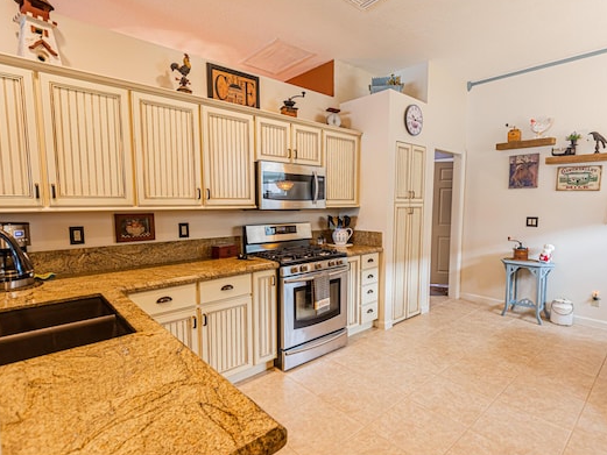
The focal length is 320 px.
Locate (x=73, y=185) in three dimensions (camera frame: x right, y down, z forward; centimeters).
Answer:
(-142, -26, 209)

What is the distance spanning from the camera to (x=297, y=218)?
3.52m

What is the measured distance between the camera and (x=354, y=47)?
344 centimetres

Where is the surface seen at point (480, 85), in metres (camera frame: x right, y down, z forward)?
(2.44, -1.95, 4.31)

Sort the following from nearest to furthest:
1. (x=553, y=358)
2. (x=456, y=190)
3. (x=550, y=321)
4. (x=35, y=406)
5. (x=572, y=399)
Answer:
(x=35, y=406), (x=572, y=399), (x=553, y=358), (x=550, y=321), (x=456, y=190)

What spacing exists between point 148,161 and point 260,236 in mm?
1169

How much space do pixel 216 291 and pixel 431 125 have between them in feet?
10.5

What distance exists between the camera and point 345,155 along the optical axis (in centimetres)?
355

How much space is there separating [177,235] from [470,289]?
400 centimetres

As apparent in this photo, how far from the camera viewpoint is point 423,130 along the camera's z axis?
3.81 metres

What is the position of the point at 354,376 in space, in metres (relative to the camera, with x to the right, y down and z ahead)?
(0.43, 1.24, 2.64)

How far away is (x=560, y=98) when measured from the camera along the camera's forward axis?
12.0 ft

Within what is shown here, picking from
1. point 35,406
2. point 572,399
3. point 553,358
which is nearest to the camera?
point 35,406

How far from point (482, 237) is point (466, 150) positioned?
1267 mm

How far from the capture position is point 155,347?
3.64ft

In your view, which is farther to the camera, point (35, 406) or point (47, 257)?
point (47, 257)

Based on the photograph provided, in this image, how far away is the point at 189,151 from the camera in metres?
2.50

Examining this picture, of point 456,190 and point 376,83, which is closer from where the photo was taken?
point 376,83

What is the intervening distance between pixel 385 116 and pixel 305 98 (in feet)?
2.90

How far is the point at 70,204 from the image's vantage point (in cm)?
208

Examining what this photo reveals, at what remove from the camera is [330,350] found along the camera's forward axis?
119 inches

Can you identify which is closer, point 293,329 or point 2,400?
point 2,400

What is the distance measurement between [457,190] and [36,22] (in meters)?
4.62
